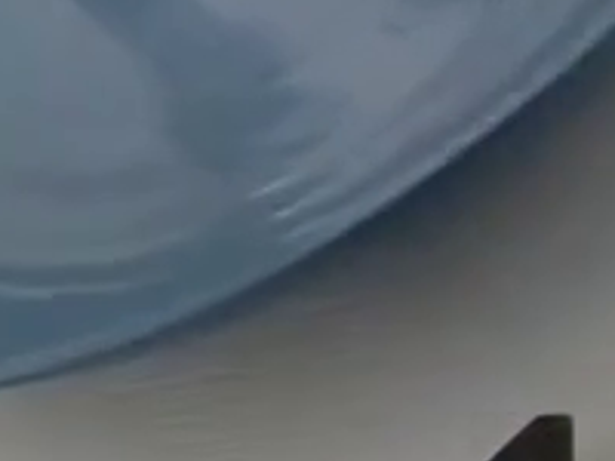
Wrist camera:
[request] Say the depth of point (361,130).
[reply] 0.139 m or so.
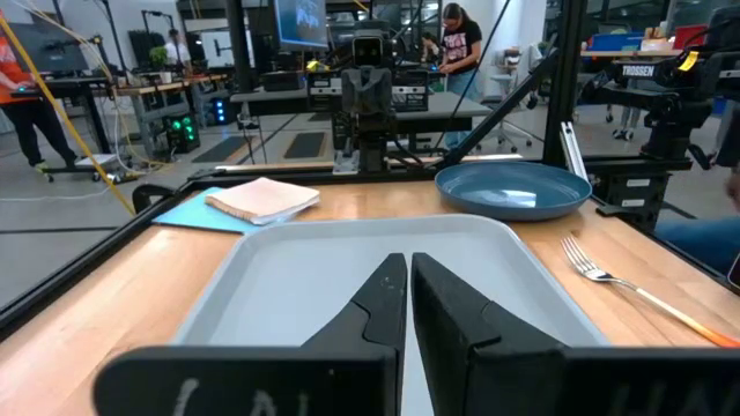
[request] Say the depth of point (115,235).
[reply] 0.537 m or so.
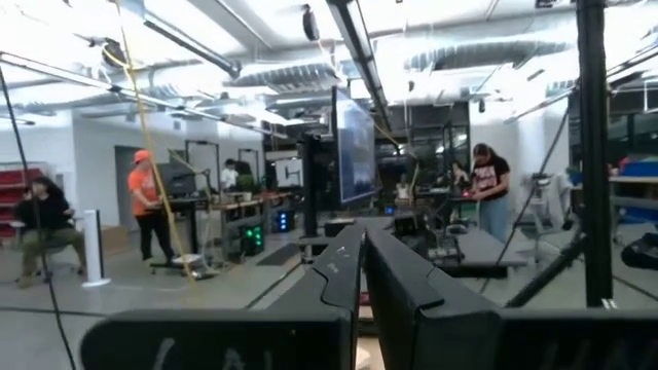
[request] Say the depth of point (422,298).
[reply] 0.062 m or so.
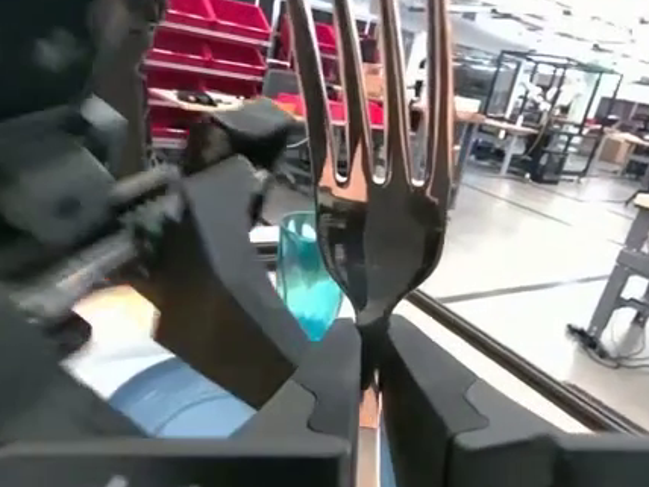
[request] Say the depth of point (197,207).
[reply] 0.121 m or so.
